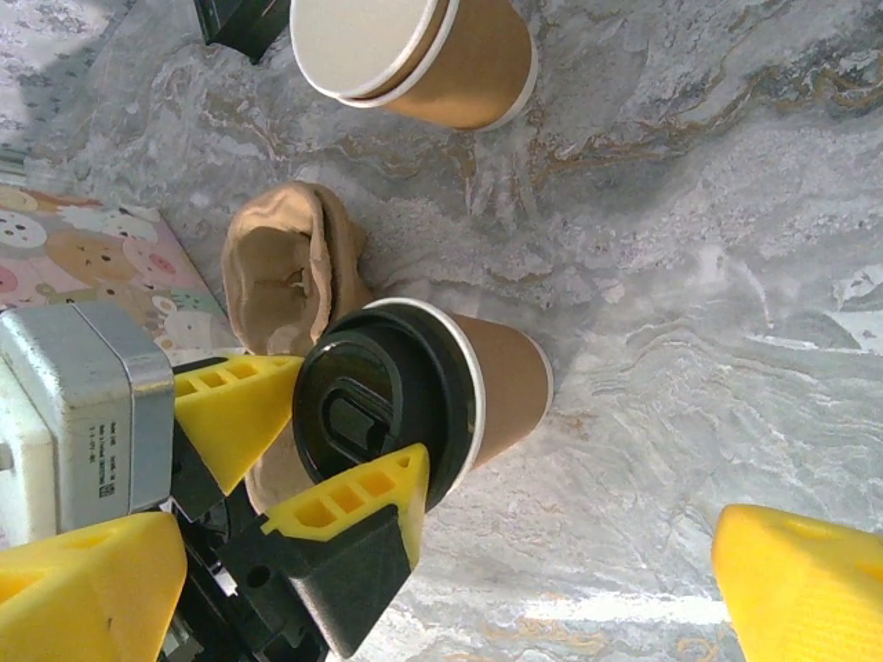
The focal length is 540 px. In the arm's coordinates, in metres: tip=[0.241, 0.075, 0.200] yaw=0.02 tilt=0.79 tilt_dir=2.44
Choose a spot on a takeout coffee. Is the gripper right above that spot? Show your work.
Takeout coffee: at (504, 379)
Going straight down, the gripper lands at: (701, 420)
Offset right in the image ≈ -0.064 m
Offset up in the image ≈ 0.020 m
Image right, in the arm's axes = (cos(yaw), sin(yaw)) = (cos(0.02), sin(0.02)) = (1.000, 0.020)
Image up, in the arm's axes = (-sin(yaw), cos(yaw)) = (-0.020, 1.000)
Move = offset right × image right + offset up × image up = -0.064 × (1.000, 0.020) + 0.020 × (-0.020, 1.000) = (-0.064, 0.019) m
Goal = tip + move = (0.241, 0.075) + (-0.064, 0.019) = (0.177, 0.094) m
Distance to move = √((-0.064)² + 0.019²) = 0.067 m
Lined up (within 0.02 m)? 0.067 ≥ 0.02, so no
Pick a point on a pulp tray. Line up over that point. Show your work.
Pulp tray: at (276, 261)
Going straight down, the gripper lands at: (701, 420)
Offset right in the image ≈ -0.262 m
Offset up in the image ≈ 0.100 m
Image right, in the arm's axes = (cos(yaw), sin(yaw)) = (cos(0.02), sin(0.02)) = (1.000, 0.020)
Image up, in the arm's axes = (-sin(yaw), cos(yaw)) = (-0.020, 1.000)
Move = offset right × image right + offset up × image up = -0.262 × (1.000, 0.020) + 0.100 × (-0.020, 1.000) = (-0.264, 0.095) m
Goal = tip + move = (0.241, 0.075) + (-0.264, 0.095) = (-0.023, 0.170) m
Distance to move = √((-0.264)² + 0.095²) = 0.281 m
Already lined up (within 0.02 m)? 0.281 ≥ 0.02, so no
